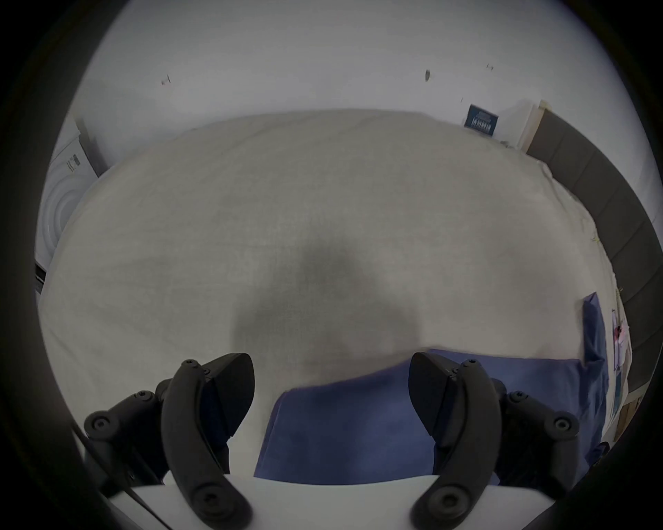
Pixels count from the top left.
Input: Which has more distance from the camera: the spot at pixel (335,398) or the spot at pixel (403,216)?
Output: spot at pixel (403,216)
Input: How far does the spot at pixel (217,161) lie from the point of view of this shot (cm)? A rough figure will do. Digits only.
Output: 29
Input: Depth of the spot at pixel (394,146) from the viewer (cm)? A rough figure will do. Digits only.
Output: 32
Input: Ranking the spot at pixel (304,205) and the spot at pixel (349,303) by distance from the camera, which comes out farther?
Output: spot at pixel (304,205)
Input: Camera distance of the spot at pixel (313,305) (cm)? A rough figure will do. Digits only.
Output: 15
